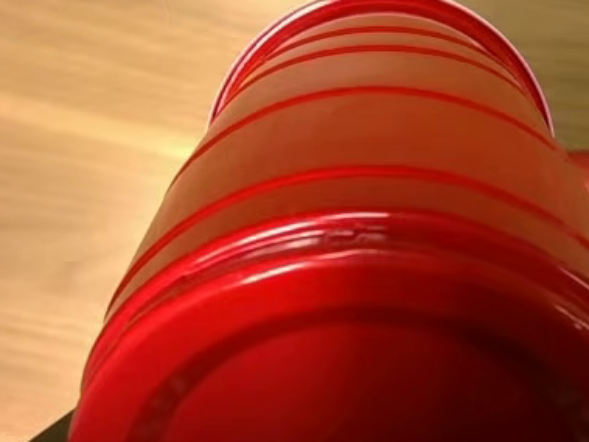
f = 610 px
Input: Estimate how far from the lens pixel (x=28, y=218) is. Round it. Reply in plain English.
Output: Close to 0.30 m.
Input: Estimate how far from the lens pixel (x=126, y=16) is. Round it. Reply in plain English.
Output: Close to 0.29 m.
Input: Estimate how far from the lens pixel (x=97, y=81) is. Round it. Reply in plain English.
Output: Close to 0.29 m.
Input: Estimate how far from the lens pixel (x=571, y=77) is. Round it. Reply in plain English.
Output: Close to 0.27 m.
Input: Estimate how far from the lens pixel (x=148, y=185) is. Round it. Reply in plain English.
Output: Close to 0.29 m.
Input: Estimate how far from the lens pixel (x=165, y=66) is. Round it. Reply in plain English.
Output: Close to 0.29 m.
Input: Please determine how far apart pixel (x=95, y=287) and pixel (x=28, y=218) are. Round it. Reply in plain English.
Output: Straight line: 0.05 m.
